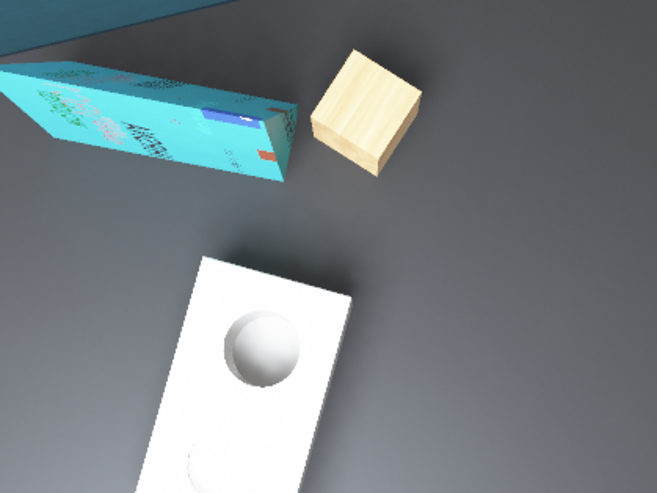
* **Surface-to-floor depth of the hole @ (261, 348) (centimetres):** 3 cm
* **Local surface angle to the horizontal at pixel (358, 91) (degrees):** 0°
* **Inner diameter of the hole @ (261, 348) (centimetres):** 3 cm
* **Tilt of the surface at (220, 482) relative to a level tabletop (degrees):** 0°
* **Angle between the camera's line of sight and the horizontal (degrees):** 81°
